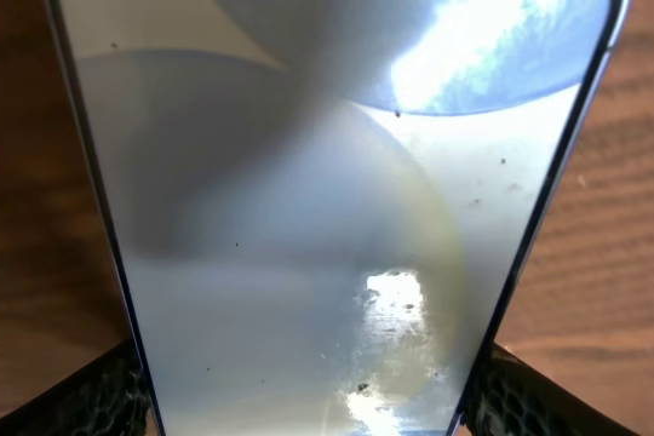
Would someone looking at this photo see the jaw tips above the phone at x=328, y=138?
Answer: no
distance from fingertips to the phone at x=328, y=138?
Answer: 0.059 meters
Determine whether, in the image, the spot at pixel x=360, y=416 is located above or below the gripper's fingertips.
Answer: below
